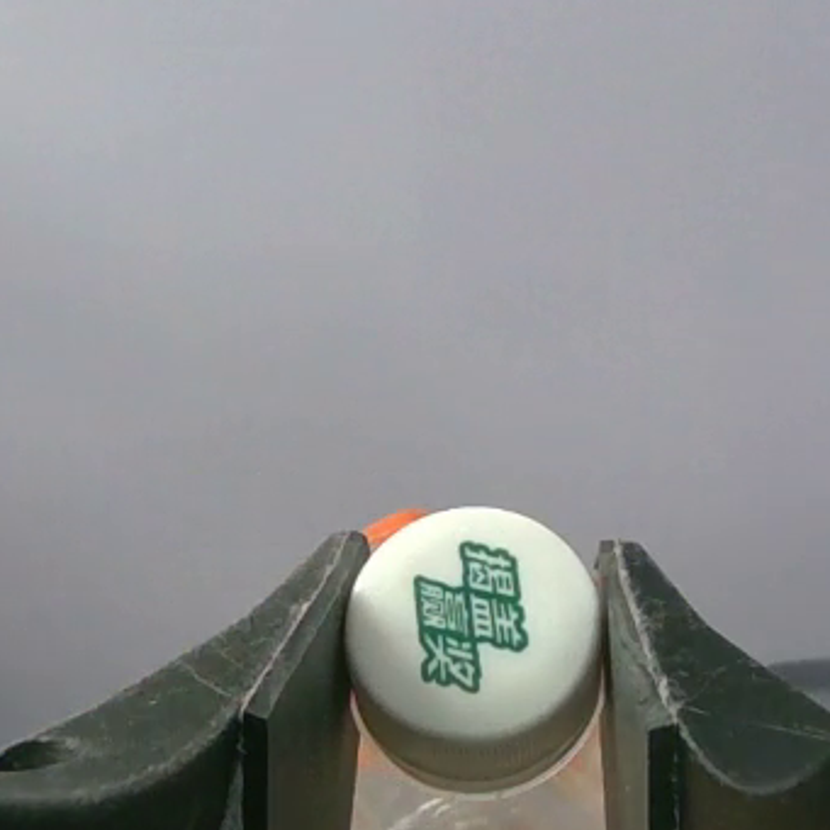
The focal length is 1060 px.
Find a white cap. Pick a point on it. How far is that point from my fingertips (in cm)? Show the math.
Where the fingertips would meet: at (491, 564), depth ≈ 14.9 cm
White cap: at (473, 599), depth ≈ 12.5 cm
Ahead = object depth - fingertip depth = 12.5 - 14.9 = -2.4 cm
Right of the fingertips ≈ -0.1 cm
Down from the fingertips ≈ 0.1 cm
Straight-line distance = √(ahead² + right² + down²) = √((-2.4)² + (-0.1)² + 0.1²) = 2.4 cm
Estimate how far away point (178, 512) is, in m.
0.79
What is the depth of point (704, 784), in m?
0.07
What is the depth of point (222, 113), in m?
0.63
